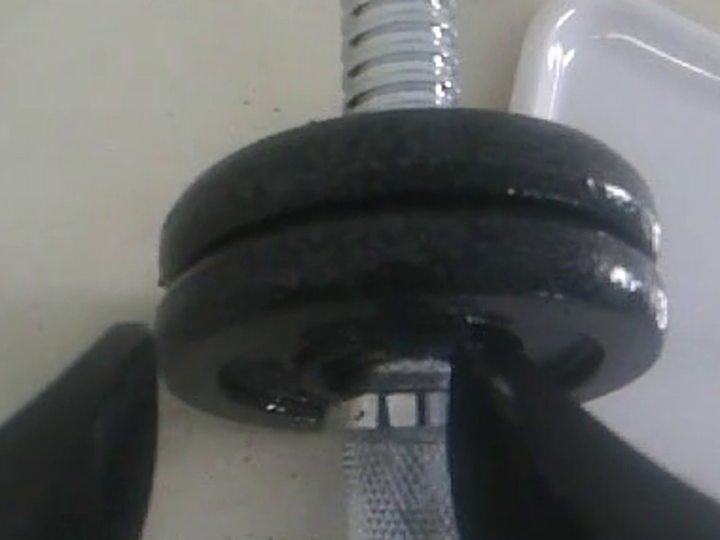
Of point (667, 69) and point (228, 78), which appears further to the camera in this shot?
point (667, 69)

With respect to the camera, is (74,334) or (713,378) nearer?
(74,334)

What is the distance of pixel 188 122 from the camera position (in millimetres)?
233

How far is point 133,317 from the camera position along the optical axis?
21.5cm

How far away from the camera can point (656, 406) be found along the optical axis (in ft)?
0.812

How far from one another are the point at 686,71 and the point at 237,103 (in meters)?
0.145

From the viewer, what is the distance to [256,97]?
24.1 centimetres

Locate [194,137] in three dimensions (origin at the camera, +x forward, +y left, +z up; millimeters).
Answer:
(232, 42, 33)

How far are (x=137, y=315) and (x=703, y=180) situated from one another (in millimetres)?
164

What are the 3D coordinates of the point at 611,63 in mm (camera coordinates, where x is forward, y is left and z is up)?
(280, -75, 62)

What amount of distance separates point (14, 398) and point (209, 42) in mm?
101

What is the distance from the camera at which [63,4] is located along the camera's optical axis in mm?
228

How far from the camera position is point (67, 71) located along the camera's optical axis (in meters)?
0.224

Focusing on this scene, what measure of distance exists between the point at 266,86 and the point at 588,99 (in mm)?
94

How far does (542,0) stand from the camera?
0.283 metres

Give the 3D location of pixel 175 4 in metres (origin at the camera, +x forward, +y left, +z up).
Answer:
(0.240, 0.049, 0.070)

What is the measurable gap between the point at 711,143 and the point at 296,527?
16.4 cm

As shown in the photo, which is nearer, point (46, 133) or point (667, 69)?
point (46, 133)

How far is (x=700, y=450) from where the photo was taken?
0.250 metres

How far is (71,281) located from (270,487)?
0.213ft

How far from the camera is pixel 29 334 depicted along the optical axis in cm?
20.6
